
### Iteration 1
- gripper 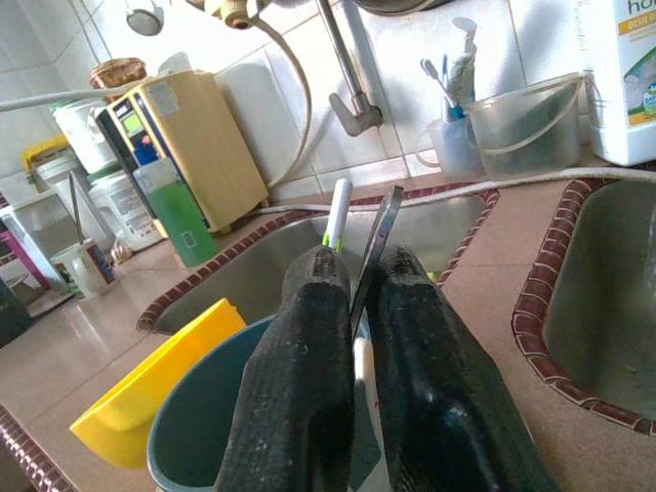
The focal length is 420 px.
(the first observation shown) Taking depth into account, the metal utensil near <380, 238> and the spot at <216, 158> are 70.9 cm apart.

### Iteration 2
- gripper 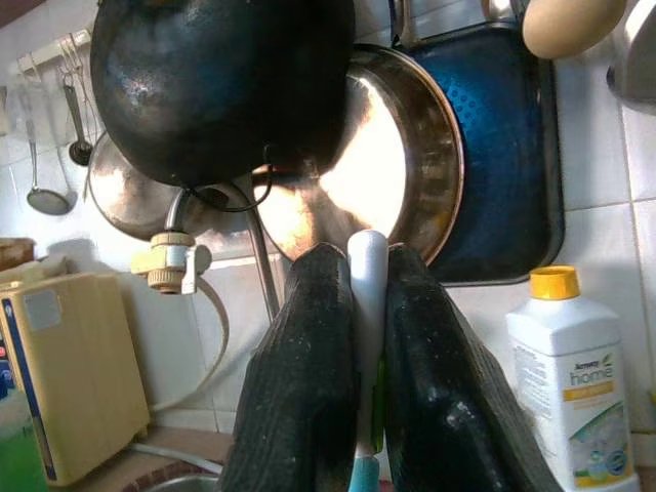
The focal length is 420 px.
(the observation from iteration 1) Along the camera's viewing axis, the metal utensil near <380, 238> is 8.7 cm out.
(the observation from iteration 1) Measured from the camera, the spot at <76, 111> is 84.3 cm away.
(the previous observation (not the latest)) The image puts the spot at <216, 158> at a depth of 74.6 cm.
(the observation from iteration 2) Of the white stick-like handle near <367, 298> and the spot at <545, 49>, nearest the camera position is the white stick-like handle near <367, 298>.
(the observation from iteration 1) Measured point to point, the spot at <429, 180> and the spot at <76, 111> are 72.9 cm apart.
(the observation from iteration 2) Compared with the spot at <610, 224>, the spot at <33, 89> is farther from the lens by 30.4 cm.
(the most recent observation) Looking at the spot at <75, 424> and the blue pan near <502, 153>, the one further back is the spot at <75, 424>.
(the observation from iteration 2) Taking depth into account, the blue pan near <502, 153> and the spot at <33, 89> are 76.9 cm apart.
